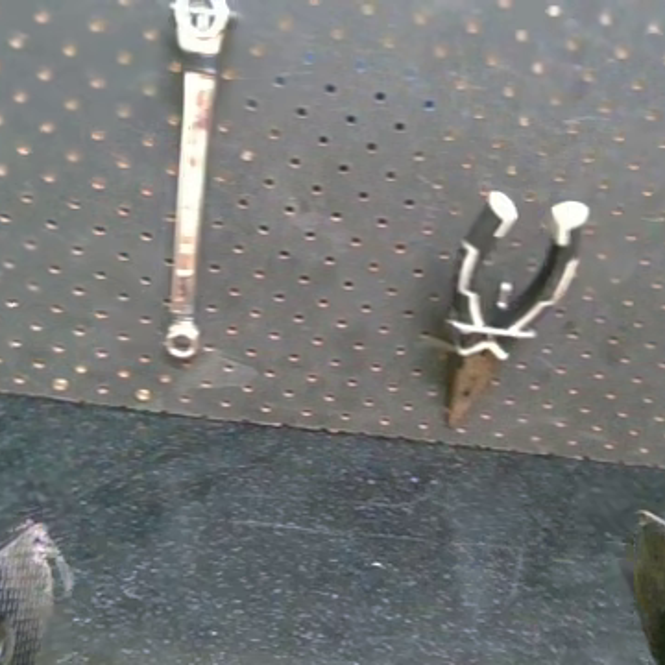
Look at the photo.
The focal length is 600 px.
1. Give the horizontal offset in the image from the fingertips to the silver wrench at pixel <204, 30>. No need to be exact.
left 8cm
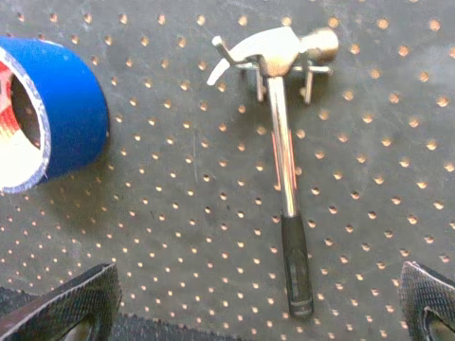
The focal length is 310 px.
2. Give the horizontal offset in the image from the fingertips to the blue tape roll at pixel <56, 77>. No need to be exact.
left 13cm
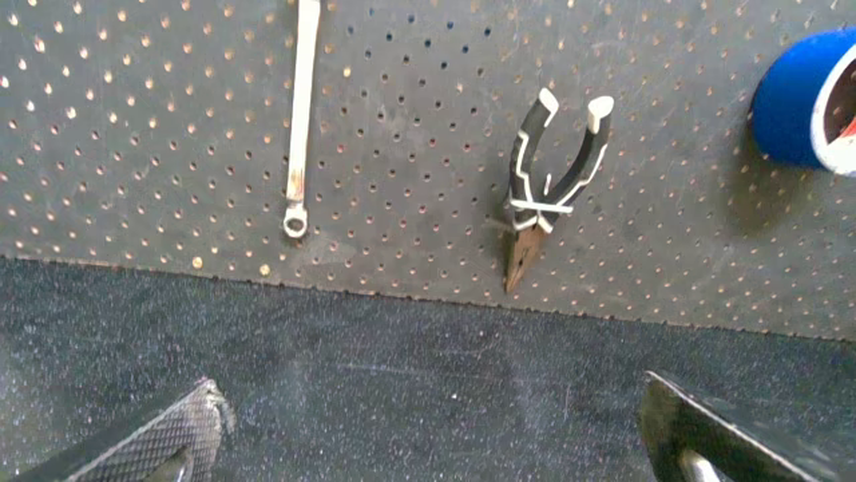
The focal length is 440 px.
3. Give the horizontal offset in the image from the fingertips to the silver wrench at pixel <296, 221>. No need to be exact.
left 11cm
